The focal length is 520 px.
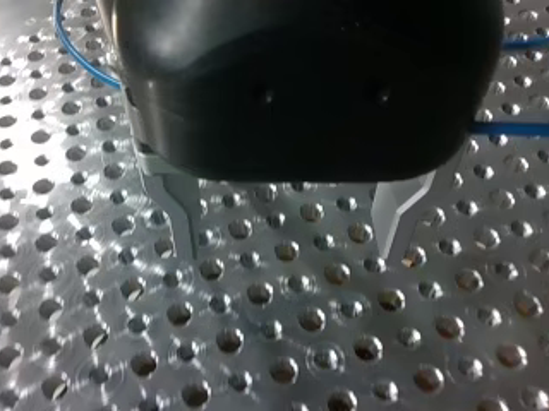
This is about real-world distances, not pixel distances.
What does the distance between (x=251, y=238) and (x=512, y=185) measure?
4.08 inches

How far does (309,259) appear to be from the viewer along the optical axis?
7.43 inches

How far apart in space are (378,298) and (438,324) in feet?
0.068

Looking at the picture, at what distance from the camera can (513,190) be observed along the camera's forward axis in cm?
20.6

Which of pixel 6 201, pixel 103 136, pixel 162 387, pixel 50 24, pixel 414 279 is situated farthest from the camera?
pixel 50 24

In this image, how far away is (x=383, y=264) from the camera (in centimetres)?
18.7

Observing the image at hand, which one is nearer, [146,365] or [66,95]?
[146,365]

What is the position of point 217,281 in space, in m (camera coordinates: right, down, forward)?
(-0.020, 0.027, 0.184)

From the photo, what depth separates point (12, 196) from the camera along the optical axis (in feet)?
0.675

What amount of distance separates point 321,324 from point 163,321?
2.10 inches

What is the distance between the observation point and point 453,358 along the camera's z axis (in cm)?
16.8

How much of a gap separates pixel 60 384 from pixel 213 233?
0.238 feet

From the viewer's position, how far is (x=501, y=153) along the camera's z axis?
0.217 metres

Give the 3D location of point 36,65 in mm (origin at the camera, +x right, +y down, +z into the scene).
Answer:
(-115, -68, 251)

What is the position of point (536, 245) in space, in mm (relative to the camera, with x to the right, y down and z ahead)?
(94, 15, 192)

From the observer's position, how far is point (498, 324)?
17.5cm

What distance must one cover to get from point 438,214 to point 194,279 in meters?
0.094

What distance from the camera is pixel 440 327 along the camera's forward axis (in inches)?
6.86

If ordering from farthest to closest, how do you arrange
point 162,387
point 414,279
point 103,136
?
point 103,136
point 414,279
point 162,387

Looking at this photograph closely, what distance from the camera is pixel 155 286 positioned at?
0.598 feet

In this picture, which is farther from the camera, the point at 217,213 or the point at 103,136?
the point at 103,136

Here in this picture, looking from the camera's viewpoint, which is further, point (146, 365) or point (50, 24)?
point (50, 24)

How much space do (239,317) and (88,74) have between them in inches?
5.73
